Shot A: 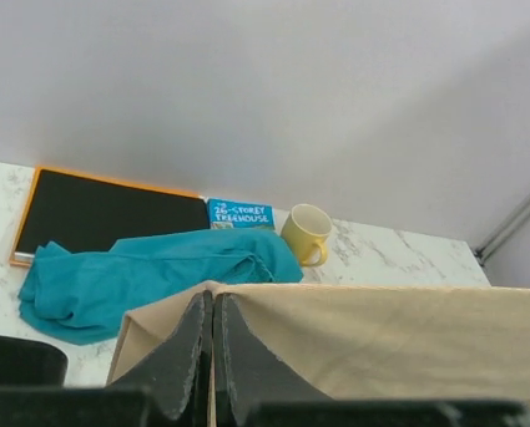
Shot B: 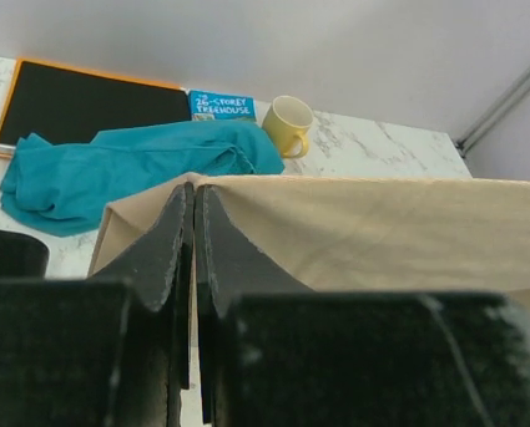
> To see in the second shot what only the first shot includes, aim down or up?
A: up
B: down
A
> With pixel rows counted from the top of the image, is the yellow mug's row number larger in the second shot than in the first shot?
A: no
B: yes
A
